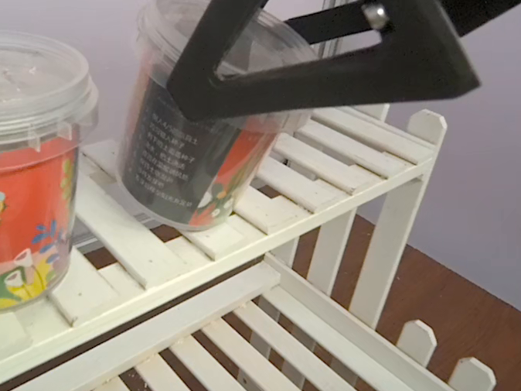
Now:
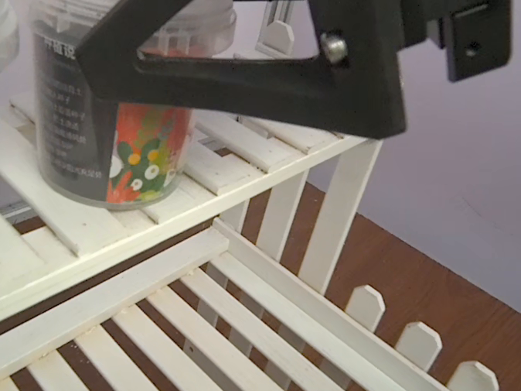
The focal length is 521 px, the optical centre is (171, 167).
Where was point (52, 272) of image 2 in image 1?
[125, 303]
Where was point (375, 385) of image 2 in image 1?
out of view
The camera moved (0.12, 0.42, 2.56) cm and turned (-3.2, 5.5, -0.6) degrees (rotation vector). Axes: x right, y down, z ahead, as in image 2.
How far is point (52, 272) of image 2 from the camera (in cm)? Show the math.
In image 1: (125, 303)
Lens distortion: small, but non-square pixels can throw off triangulation
Estimated depth ≈ 15.3 cm
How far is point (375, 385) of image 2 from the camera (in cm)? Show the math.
In image 1: out of view, so can't triangulate
Estimated depth ≈ 31.9 cm
